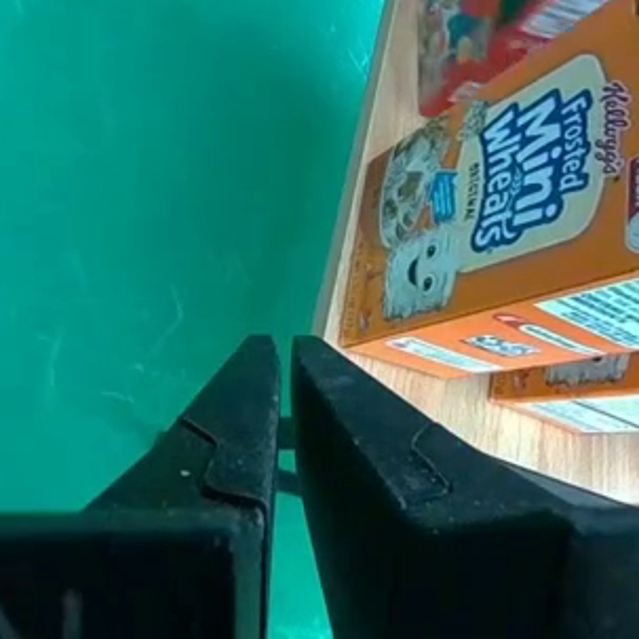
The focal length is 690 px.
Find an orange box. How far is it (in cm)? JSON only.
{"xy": [604, 205], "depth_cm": 14.3}
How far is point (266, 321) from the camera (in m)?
0.382
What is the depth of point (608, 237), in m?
0.139
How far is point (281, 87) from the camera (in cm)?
42.8
